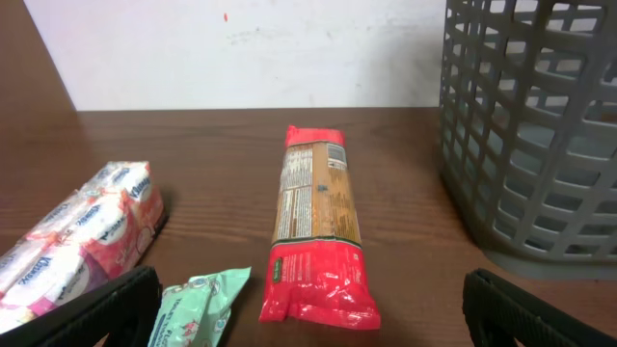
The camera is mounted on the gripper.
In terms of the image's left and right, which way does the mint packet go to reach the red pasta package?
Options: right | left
right

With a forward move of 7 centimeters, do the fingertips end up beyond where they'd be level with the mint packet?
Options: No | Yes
No

